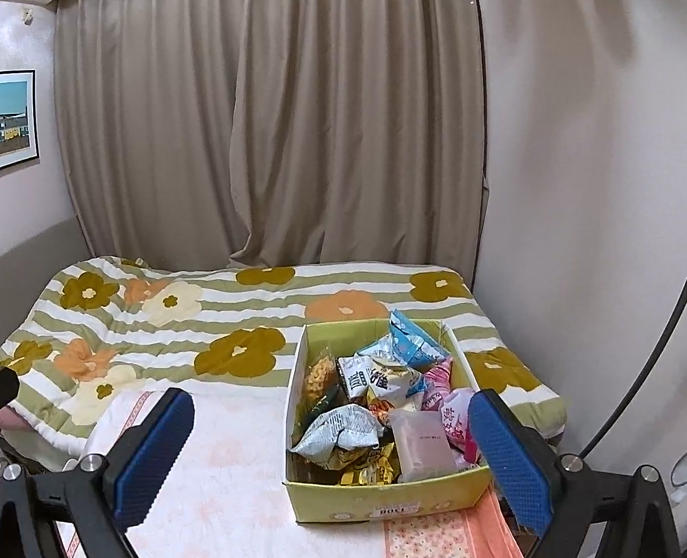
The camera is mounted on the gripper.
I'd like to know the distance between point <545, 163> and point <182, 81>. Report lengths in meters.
1.53

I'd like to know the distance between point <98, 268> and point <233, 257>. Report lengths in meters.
0.72

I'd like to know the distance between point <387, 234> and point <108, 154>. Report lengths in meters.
1.53

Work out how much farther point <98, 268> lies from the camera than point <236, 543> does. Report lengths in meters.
1.00

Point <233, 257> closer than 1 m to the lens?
nope

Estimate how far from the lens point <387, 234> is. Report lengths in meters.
1.60

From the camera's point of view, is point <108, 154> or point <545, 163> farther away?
point <108, 154>

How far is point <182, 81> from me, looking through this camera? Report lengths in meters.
1.19

